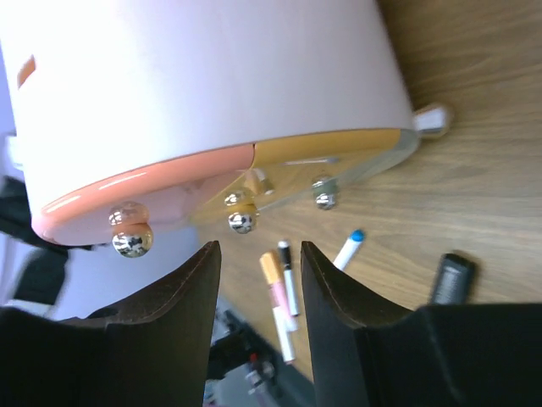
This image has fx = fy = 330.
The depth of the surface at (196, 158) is 5 inches.
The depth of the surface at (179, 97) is 5 inches.
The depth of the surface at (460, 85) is 9 inches.
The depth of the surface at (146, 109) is 5 inches.
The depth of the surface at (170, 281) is 4 inches.
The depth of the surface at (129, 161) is 5 inches.
